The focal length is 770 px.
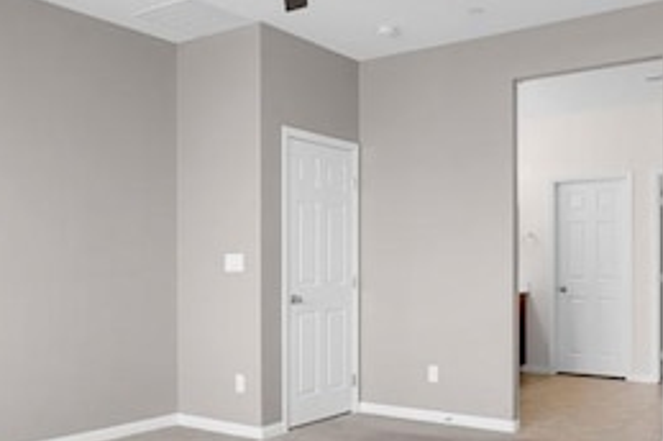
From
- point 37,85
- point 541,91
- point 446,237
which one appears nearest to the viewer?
point 37,85

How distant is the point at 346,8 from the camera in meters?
4.98

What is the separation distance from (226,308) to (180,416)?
0.89 metres

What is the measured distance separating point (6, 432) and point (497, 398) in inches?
127

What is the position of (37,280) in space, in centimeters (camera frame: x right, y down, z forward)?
(-180, 37, 461)

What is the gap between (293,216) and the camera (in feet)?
17.8

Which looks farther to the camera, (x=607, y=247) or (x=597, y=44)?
(x=607, y=247)

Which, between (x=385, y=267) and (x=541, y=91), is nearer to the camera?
(x=385, y=267)

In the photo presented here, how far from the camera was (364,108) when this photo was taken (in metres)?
6.17

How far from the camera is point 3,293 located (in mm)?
4426

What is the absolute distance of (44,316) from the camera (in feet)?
15.2

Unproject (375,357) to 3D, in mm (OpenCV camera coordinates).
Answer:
(326, 1067, 5935)

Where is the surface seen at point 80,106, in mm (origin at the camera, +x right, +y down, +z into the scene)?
(-1614, -719, 4947)

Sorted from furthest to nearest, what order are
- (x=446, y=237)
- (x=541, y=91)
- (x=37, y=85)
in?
(x=541, y=91), (x=446, y=237), (x=37, y=85)

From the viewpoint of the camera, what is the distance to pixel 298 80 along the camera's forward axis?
218 inches

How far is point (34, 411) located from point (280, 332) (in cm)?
166

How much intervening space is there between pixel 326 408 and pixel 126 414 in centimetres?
146

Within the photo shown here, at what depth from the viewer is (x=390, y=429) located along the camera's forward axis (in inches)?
211

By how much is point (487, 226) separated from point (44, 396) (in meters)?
3.17

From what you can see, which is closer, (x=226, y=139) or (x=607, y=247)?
(x=226, y=139)

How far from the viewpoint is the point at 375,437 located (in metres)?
5.10

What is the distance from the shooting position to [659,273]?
7.88m

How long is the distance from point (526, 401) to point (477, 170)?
7.36 feet
